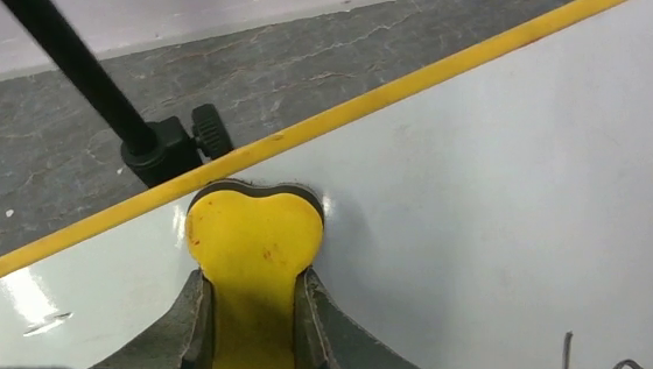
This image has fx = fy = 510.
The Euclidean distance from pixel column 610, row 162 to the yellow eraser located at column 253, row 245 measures 116 mm.
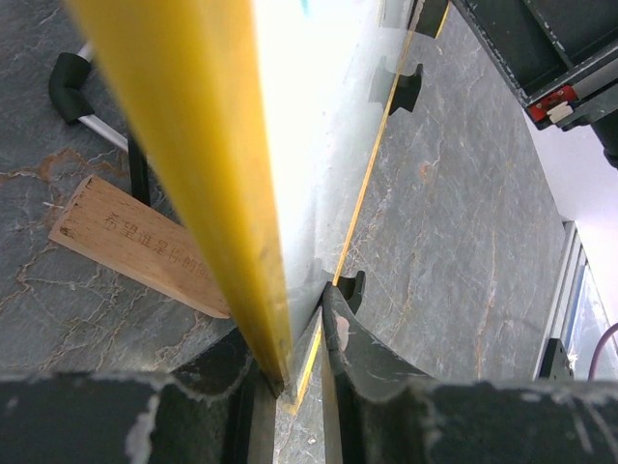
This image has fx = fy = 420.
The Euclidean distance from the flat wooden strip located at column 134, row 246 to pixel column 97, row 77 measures 70 mm.
